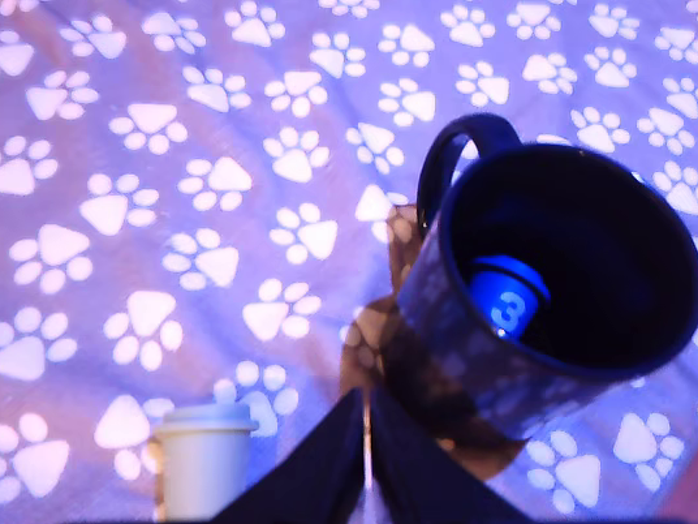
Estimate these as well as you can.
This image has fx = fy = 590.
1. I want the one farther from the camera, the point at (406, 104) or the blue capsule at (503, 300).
The point at (406, 104) is further.
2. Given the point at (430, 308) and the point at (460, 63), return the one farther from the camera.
the point at (460, 63)
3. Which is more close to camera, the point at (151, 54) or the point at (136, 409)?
The nearer one is the point at (136, 409).
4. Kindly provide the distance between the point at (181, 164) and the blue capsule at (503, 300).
Roughly 16 cm.
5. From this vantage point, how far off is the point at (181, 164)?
The point at (181, 164) sits about 28 cm away.
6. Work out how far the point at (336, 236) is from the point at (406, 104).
10 cm or so.
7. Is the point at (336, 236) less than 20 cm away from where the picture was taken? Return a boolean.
false
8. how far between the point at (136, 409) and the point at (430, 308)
Straight line: 12 cm.
